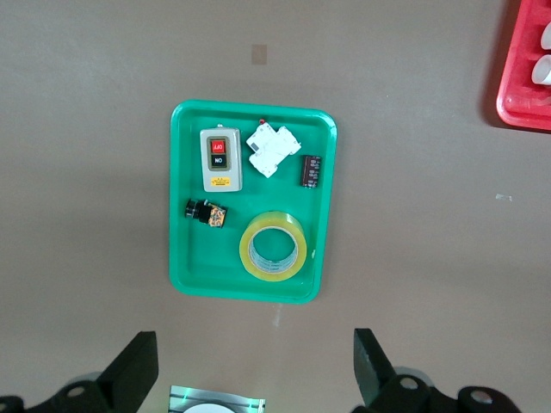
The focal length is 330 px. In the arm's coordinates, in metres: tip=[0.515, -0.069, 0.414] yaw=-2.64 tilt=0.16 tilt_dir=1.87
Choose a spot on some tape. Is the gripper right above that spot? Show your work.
Tape: at (269, 270)
Where the gripper would land: (279, 187)
Gap right in the image ≈ -0.019 m
Gap up in the image ≈ -0.133 m
Image right, in the arm's axes = (cos(yaw), sin(yaw)) = (cos(-2.64), sin(-2.64)) = (-0.877, -0.481)
Image up, in the arm's axes = (-sin(yaw), cos(yaw)) = (0.481, -0.877)
Move = gap right × image right + gap up × image up = -0.019 × (-0.877, -0.481) + (-0.133) × (0.481, -0.877) = (-0.047, 0.126) m
Target = tip + move = (0.515, -0.069) + (-0.047, 0.126) = (0.468, 0.057) m
Length of the move = √((-0.047)² + 0.126²) = 0.134 m
Lined up (within 0.02 m)? 0.134 ≥ 0.02, so no
